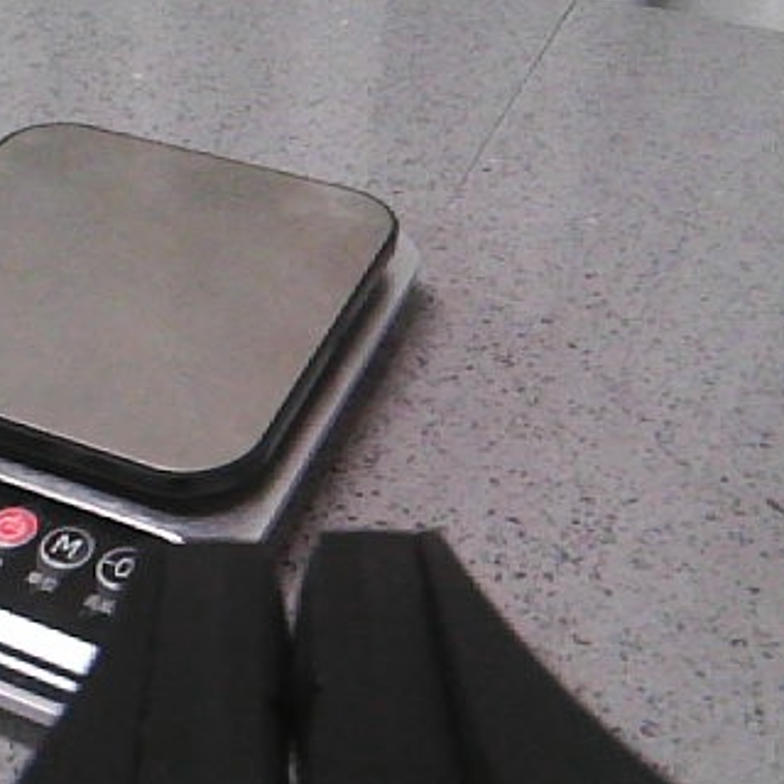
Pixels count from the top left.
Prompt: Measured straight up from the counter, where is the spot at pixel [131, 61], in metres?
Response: 0.000 meters.

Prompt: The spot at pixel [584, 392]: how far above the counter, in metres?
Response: 0.000 meters.

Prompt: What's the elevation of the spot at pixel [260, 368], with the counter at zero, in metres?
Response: 0.035 meters.

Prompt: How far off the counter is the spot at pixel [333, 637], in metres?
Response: 0.150 meters.

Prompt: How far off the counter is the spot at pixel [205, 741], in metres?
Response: 0.155 meters.

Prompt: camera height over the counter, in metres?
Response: 0.226 meters.

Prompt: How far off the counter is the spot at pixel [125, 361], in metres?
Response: 0.035 meters.

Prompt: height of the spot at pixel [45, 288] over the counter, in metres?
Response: 0.035 meters.

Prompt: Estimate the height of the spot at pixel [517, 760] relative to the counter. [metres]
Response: 0.159 meters.

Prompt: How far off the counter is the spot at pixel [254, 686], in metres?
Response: 0.153 meters.

